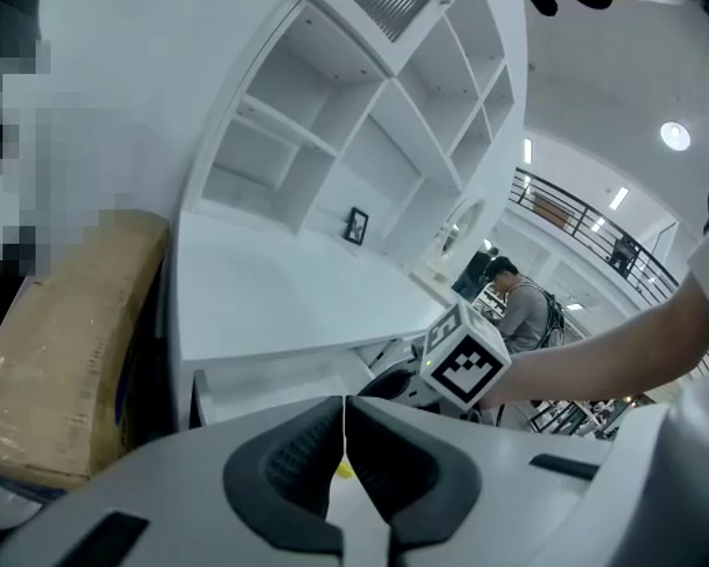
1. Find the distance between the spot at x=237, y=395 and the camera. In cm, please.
29.9 centimetres
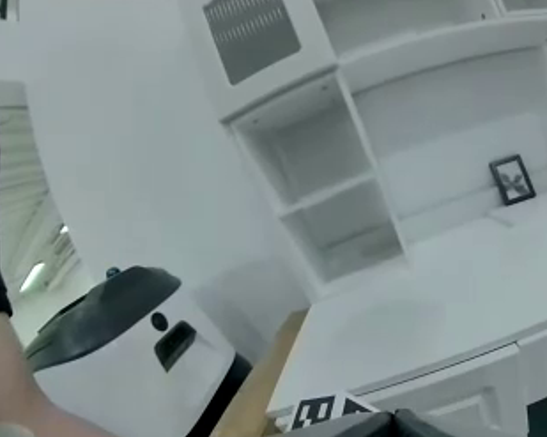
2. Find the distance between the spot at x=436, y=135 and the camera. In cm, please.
74.2 centimetres
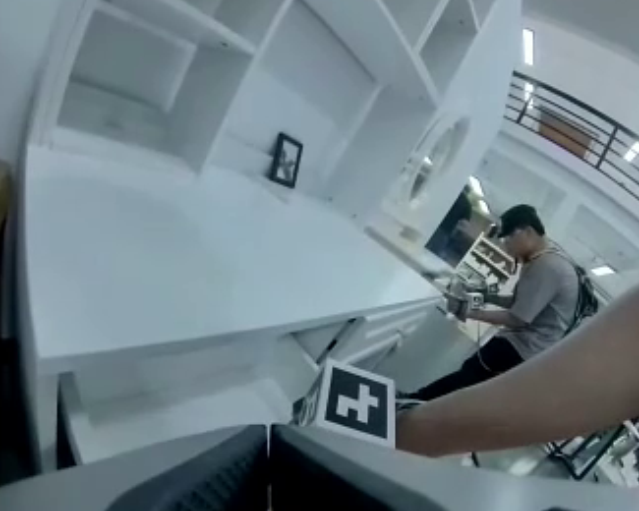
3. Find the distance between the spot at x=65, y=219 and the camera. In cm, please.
20.9 centimetres
